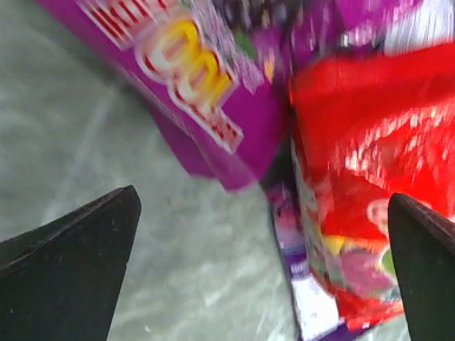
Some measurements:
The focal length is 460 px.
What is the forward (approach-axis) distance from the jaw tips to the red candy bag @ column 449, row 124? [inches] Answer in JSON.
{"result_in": 1.7}
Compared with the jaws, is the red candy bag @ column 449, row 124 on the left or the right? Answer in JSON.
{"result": "right"}
